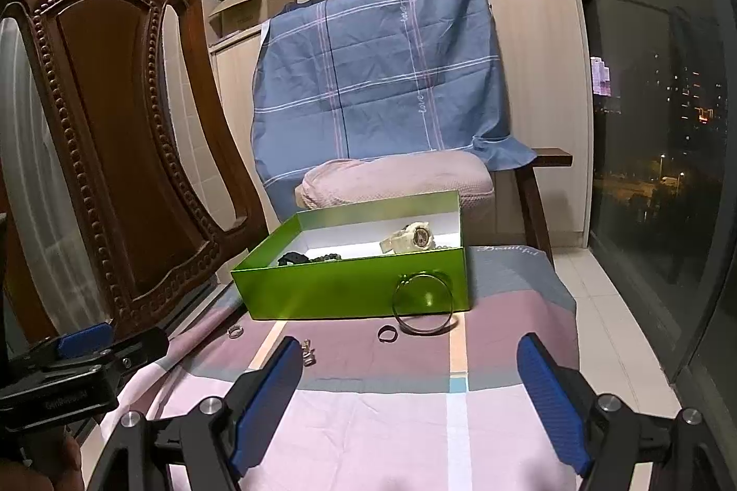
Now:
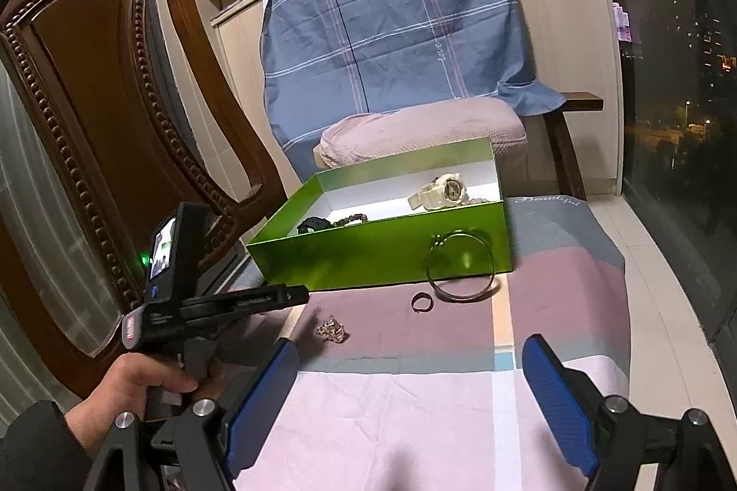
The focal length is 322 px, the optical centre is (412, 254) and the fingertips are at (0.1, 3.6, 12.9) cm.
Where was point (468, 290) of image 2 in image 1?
[429, 324]
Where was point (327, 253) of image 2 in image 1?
[303, 286]
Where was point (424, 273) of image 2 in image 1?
[390, 309]
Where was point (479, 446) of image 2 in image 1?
[433, 453]
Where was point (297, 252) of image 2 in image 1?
[276, 282]
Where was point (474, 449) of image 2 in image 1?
[429, 456]
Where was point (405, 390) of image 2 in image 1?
[368, 406]
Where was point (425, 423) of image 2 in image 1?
[385, 434]
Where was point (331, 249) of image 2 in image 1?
[306, 282]
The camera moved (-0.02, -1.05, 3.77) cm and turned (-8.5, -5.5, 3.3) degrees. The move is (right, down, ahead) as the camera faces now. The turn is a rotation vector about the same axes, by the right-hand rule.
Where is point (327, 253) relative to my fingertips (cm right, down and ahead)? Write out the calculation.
Match in image 1: (303, 286)
Lens distortion: too large to triangulate
Depth by eye ≈ 30.7 cm
Right of the camera ≈ -8.3 cm
Down from the camera ≈ -0.1 cm
From the fingertips = (right, down, depth) - fingertips = (-8.3, -0.1, 30.7) - (0.1, 3.6, 12.9) = (-8.4, -3.7, 17.8) cm
Is that point where the fingertips would close? no
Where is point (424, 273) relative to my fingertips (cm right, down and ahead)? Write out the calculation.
Match in image 1: (390, 309)
Lens distortion: small
With the camera's turn undone = (390, 309) rotated by (8.5, 5.5, -3.3) degrees = (423, 261)
Disparity in y = 261 - 273 = -12 px
Pixels from centre = 261 - 254 = 7 px
Depth = (focal length · move down - pixels from centre · move ahead) / disparity = (322 · (-1.05) - 7 · 3.77) / (-12) = (-338.1 - 26.39) / (-12) = -364.49 / (-12) = 30.4 cm
Right of the camera = (x - centre x) · depth / focal length = (424 - 412) · 30.4 / 322 = 1.1 cm
Down from the camera = (y - centre y) · depth / focal length = (273 - 254) · 30.4 / 322 = 1.8 cm
From the fingertips = (right, down, depth) - fingertips = (1.1, 1.8, 30.4) - (0.1, 3.6, 12.9) = (1.0, -1.8, 17.5) cm
Is that point where the fingertips would close? no
